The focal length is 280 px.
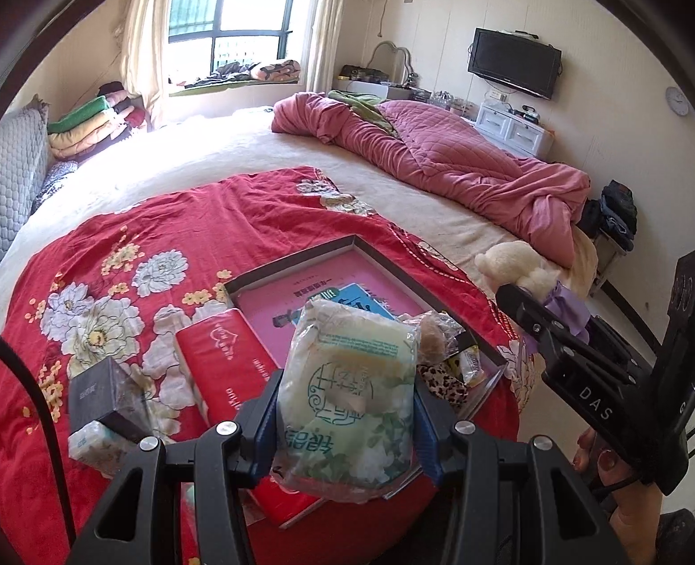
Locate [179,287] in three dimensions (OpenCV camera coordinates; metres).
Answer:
(-0.247, 0.004, 0.350)

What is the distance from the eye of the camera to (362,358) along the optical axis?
3.96 inches

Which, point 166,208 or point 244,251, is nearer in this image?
point 244,251

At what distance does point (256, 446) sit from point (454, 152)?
861 mm

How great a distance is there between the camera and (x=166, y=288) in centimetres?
34.7

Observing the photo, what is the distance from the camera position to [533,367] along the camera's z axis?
13.48 inches

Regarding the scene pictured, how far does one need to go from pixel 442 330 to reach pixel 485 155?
737 mm

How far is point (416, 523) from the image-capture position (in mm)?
194

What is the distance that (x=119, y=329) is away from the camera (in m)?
0.281

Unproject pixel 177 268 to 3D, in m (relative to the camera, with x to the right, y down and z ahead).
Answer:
(-0.275, -0.028, 0.382)

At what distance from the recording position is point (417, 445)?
0.084 meters

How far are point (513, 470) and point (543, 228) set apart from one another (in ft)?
2.333

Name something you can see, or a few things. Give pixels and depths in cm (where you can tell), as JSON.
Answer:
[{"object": "soft tissue pack", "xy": [350, 389], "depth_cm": 9.4}, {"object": "red carton", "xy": [225, 362], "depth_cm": 19.3}, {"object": "red floral blanket", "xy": [194, 224], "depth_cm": 47.3}, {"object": "shallow dark-rimmed box", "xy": [357, 241], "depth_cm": 44.1}, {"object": "dark small box", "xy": [97, 393]}]

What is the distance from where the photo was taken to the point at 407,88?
226.8 cm

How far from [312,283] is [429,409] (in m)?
0.312

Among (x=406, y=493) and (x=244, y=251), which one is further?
(x=244, y=251)

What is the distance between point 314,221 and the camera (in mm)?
491

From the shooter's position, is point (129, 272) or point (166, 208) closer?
point (129, 272)
